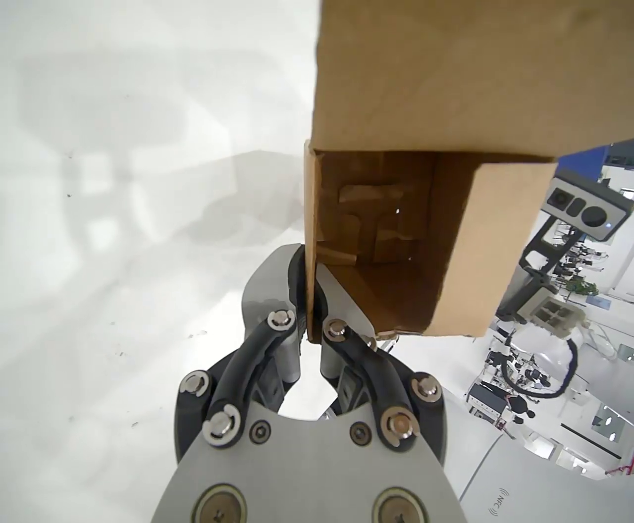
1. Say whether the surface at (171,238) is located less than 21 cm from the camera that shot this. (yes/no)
Yes.
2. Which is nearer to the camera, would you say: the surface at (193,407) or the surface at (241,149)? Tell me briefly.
Looks like the surface at (193,407).
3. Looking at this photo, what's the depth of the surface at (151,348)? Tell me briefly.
Estimated at 15.6 cm.
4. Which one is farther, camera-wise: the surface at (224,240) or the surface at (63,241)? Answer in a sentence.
I think the surface at (224,240).
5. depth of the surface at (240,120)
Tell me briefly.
14.4 cm from the camera.
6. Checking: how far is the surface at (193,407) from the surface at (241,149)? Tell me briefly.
Approximately 14.4 cm.
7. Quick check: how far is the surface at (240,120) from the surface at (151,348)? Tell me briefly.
roughly 16.0 cm
